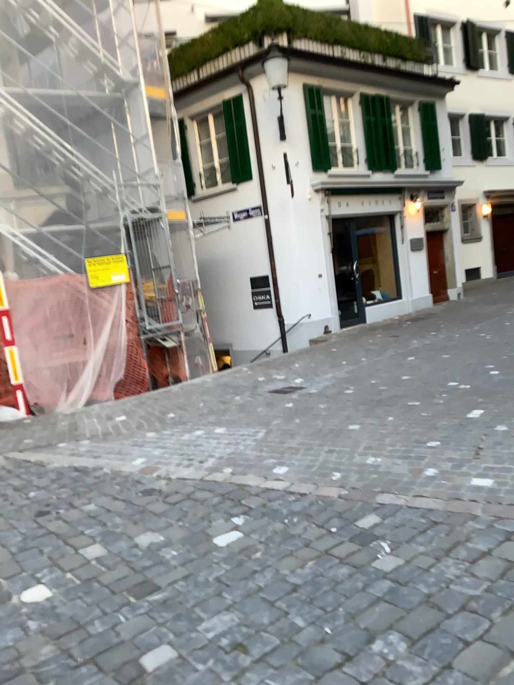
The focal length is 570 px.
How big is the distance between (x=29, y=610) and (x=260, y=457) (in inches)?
87.1

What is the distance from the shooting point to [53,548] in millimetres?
3314

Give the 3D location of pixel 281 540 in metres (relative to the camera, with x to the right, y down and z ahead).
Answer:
(0.14, 1.11, 3.04)

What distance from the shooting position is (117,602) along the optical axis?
263cm

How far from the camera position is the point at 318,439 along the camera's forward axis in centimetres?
481

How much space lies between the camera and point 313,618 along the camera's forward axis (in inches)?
90.4

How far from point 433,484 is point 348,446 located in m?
1.06

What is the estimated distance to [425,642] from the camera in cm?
206

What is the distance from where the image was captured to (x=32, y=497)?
4.22 meters

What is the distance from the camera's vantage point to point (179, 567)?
2.90 meters

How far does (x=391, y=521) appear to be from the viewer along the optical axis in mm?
3090

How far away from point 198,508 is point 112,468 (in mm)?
1363

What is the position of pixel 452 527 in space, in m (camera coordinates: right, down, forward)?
(1.02, 0.99, 2.92)

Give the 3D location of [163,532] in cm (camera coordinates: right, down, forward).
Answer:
(-55, 117, 335)

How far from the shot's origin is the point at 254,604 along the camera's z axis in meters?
2.45
